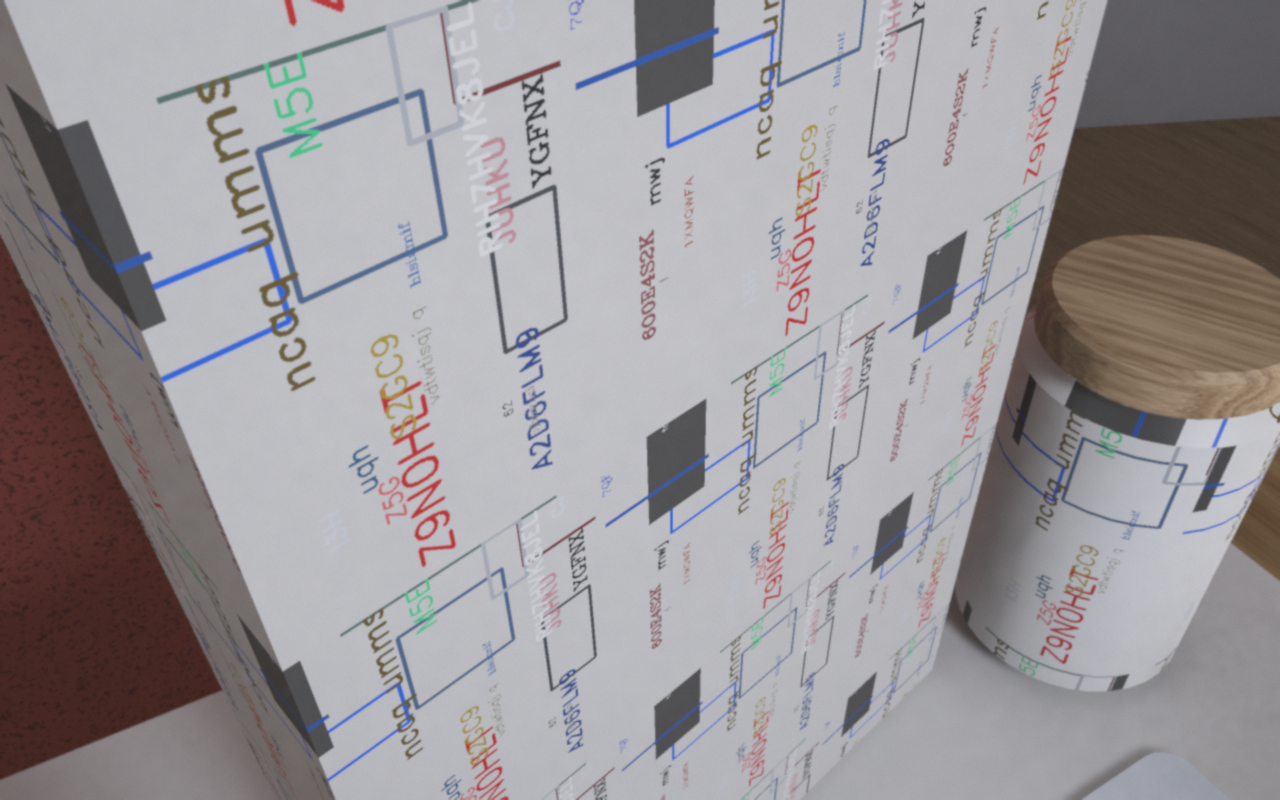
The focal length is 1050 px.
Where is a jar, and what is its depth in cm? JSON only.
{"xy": [1122, 457], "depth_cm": 26.8}
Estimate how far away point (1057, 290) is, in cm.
27.7
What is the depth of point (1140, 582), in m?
0.292
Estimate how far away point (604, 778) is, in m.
0.209
